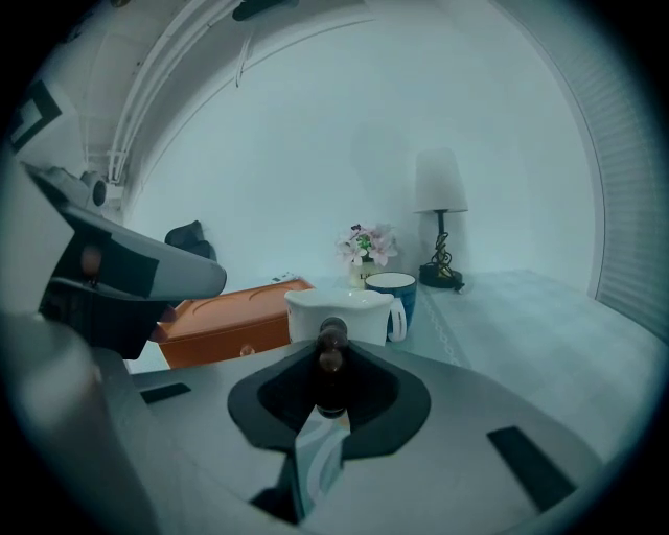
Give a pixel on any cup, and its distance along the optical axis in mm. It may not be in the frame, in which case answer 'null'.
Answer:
<338, 308>, 115 mm
